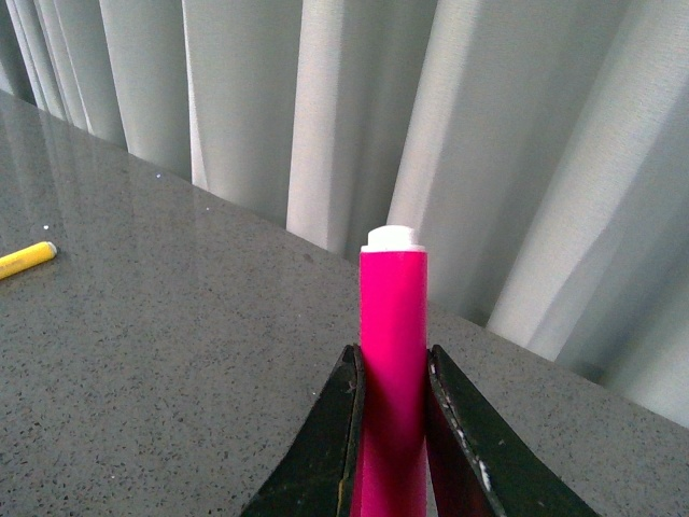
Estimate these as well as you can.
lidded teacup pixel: can't see any lidded teacup
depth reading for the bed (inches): no bed visible
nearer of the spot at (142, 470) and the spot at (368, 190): spot at (142, 470)
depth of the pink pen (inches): 3.4
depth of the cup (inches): no cup in this image
